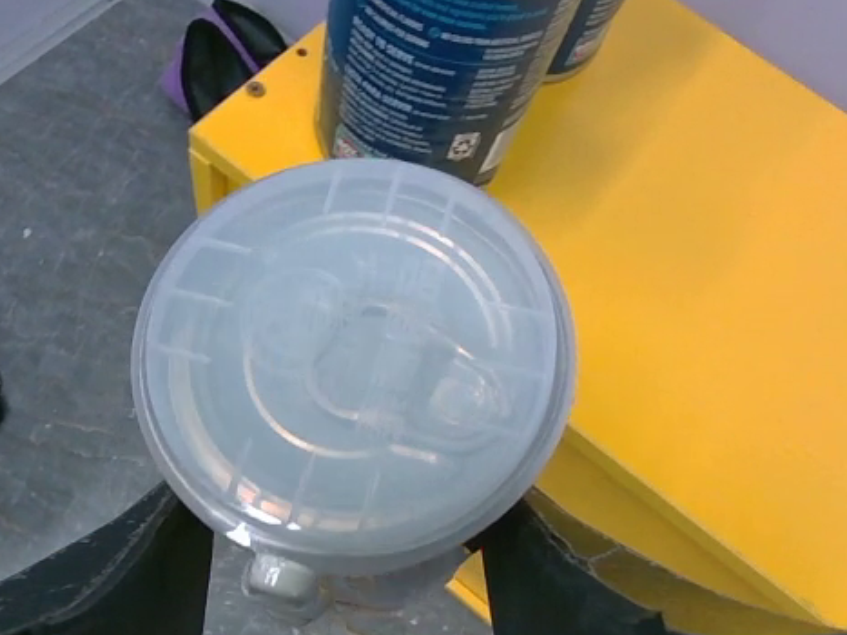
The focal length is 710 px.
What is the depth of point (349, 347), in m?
0.108
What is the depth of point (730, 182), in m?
0.330
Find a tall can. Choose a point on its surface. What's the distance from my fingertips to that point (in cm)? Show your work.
Where the fingertips would meet: at (348, 483), depth ≈ 14.9 cm
Tall can: at (439, 51), depth ≈ 22.1 cm
Forward = object depth − fingertip depth = 22.1 − 14.9 = 7.2 cm
Right of the fingertips ≈ 2.8 cm
Down from the fingertips ≈ -12.7 cm
Total distance = √(forward² + right² + down²) = √(7.2² + 2.8² + (-12.7)²) = 14.9 cm
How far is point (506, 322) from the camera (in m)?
0.110
